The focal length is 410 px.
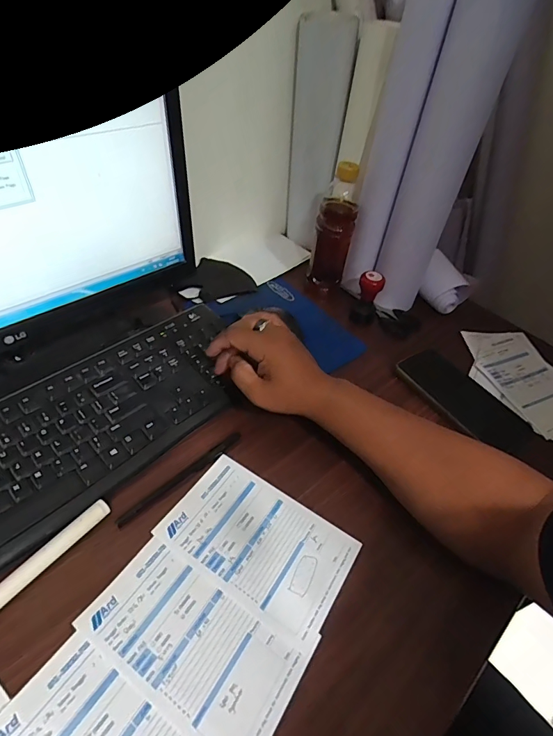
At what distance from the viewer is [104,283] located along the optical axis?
1.500 ft

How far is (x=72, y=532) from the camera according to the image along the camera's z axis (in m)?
0.362

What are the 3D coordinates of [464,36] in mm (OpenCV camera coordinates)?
(193, -341, 425)

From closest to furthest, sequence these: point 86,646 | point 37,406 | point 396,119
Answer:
point 86,646 < point 37,406 < point 396,119

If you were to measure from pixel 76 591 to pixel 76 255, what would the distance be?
319mm

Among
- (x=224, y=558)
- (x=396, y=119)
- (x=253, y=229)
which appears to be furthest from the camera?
(x=253, y=229)

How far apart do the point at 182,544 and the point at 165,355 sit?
219mm

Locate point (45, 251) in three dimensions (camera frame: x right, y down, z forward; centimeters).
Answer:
(-23.0, -11.6, 41.1)

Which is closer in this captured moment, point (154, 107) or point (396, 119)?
point (154, 107)

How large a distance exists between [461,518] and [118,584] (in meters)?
0.299

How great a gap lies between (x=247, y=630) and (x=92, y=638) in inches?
4.67

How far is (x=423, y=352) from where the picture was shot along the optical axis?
571 mm

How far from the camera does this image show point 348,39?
0.536 metres

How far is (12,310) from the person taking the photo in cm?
40.1

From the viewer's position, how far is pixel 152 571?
35.4 centimetres

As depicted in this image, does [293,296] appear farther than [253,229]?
No

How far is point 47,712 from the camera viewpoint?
0.286 metres

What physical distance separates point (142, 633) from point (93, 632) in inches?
1.47

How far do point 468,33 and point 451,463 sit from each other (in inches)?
16.98

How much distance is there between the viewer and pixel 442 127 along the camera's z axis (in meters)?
0.487

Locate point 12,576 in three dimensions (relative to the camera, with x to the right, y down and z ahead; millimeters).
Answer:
(-213, 169, 334)

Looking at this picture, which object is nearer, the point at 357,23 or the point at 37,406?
the point at 37,406

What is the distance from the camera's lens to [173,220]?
1.551 ft
